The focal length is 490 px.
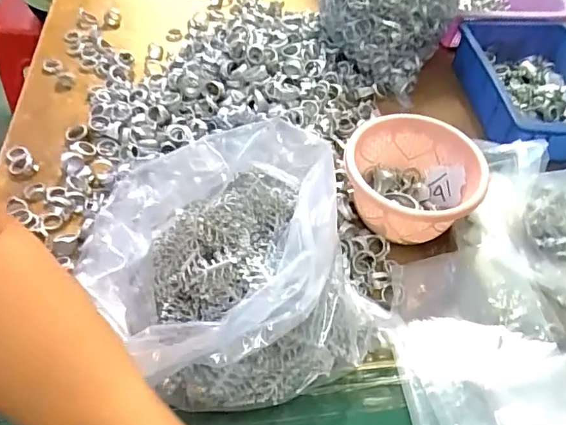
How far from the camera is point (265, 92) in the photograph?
628 millimetres

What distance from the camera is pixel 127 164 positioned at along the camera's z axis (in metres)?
0.580

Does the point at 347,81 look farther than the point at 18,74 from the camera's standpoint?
No

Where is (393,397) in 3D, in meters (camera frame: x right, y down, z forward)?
(0.098, 0.163, 0.419)

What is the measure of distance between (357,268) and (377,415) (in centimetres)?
15.5

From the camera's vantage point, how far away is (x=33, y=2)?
119.6 centimetres

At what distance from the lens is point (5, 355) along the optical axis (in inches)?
10.74

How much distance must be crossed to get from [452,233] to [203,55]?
1.329 ft

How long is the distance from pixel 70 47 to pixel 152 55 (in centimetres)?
11.9

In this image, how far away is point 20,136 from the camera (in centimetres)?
63.8

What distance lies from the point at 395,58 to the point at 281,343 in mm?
468

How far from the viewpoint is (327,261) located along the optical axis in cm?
34.3

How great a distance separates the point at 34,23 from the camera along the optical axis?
135.9 cm

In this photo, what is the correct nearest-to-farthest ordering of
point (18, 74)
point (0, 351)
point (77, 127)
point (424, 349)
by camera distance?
point (0, 351) → point (424, 349) → point (77, 127) → point (18, 74)

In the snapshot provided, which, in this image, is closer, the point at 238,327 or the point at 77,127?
the point at 238,327

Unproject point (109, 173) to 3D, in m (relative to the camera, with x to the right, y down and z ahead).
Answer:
(-0.197, -0.044, 0.577)

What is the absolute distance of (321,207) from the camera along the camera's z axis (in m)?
0.362

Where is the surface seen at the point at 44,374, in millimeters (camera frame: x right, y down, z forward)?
(-129, 88, 273)

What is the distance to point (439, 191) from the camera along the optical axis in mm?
554

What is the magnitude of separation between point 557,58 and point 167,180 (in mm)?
585

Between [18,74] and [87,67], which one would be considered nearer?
[87,67]

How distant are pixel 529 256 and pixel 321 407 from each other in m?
0.264

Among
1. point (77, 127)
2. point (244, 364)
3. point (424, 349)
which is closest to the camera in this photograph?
point (244, 364)
